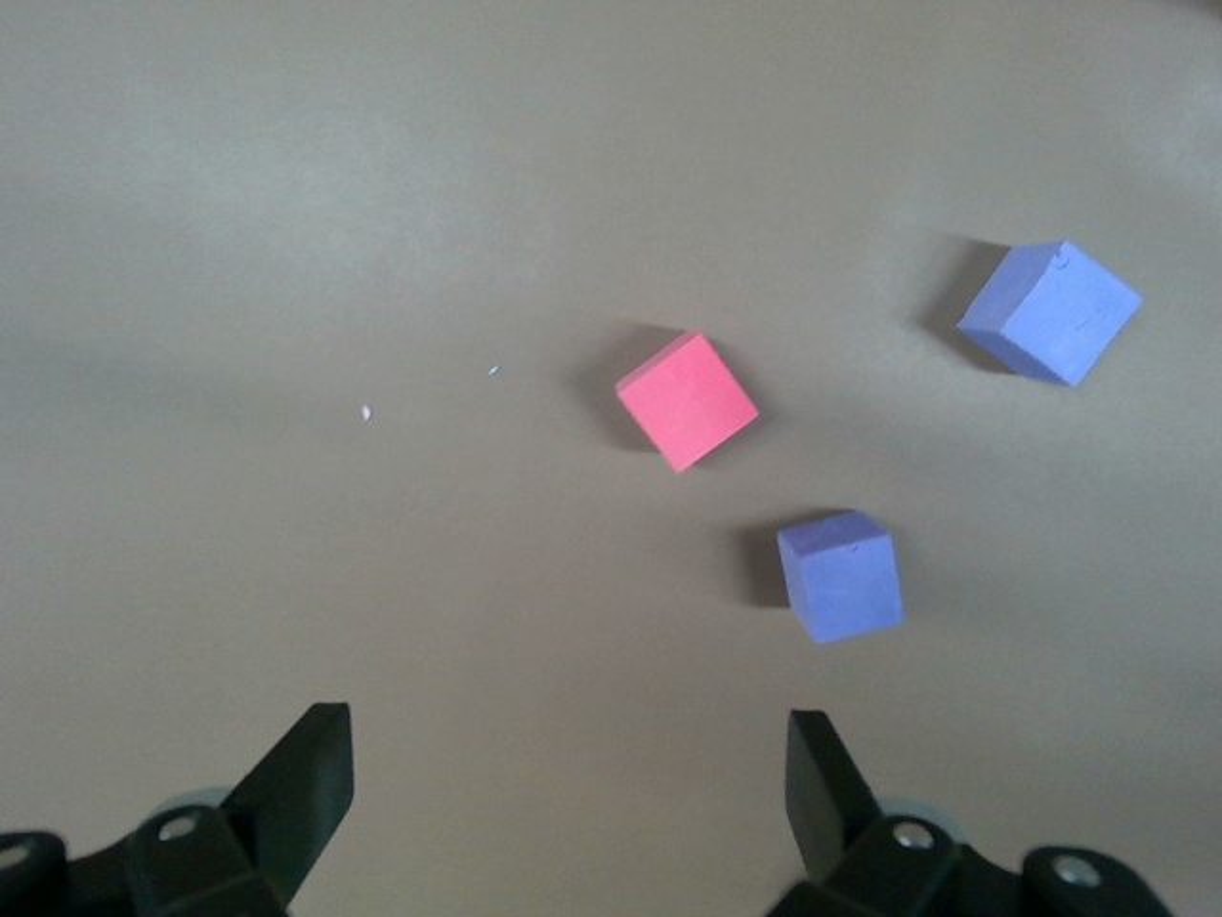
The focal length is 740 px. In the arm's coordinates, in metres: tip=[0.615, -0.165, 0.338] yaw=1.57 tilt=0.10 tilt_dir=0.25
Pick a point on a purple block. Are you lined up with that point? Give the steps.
Purple block: pixel (1051, 310)
Spot straight below the gripper: (588, 465)
Error right in the image ≈ 0.272 m
Error up in the image ≈ 0.096 m
Image right, in the arm's axes = (cos(yaw), sin(yaw)) = (cos(1.57), sin(1.57)) = (0.001, 1.000)
Image up, in the arm's axes = (-sin(yaw), cos(yaw)) = (-1.000, 0.001)
Move = error right * image right + error up * image up = 0.272 * (0.001, 1.000) + 0.096 * (-1.000, 0.001) = (-0.096, 0.272) m
Target = tip + move = (0.615, -0.165) + (-0.096, 0.272) = (0.519, 0.107) m
Length of the move = sqrt((-0.096)^2 + 0.272^2) = 0.288 m
Lined up (within 0.02 m)? 0.288 >= 0.02, so no
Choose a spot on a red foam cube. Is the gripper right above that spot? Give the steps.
Red foam cube: pixel (684, 400)
Spot straight below the gripper: (588, 465)
Error right in the image ≈ 0.058 m
Error up in the image ≈ 0.048 m
Image right, in the arm's axes = (cos(yaw), sin(yaw)) = (cos(1.57), sin(1.57)) = (0.001, 1.000)
Image up, in the arm's axes = (-sin(yaw), cos(yaw)) = (-1.000, 0.001)
Move = error right * image right + error up * image up = 0.058 * (0.001, 1.000) + 0.048 * (-1.000, 0.001) = (-0.048, 0.058) m
Target = tip + move = (0.615, -0.165) + (-0.048, 0.058) = (0.567, -0.107) m
Length of the move = sqrt((-0.048)^2 + 0.058^2) = 0.075 m
Lined up (within 0.02 m)? 0.075 >= 0.02, so no
